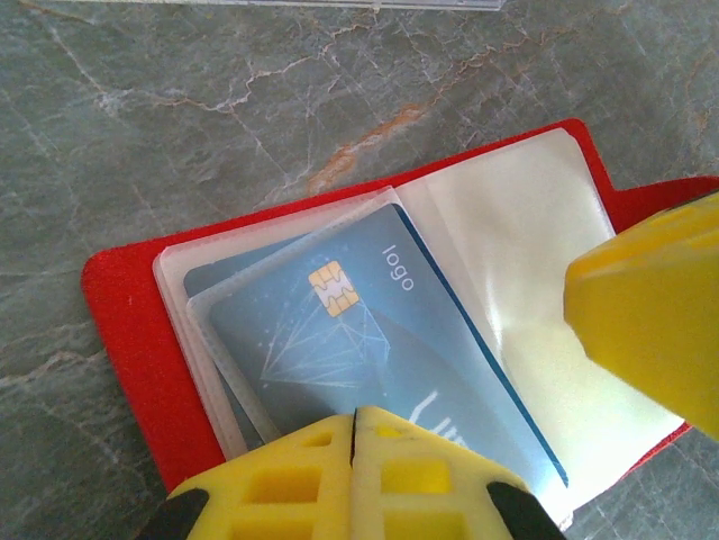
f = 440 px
Prompt: From the camera, how far is the blue credit card at (355, 323)? A rough figure will do.
Response: Roughly 0.10 m

Prompt: Within 0.04 m, is the end effector aimed at the blue credit card at (355, 323)? Reply YES or NO.
Response: YES

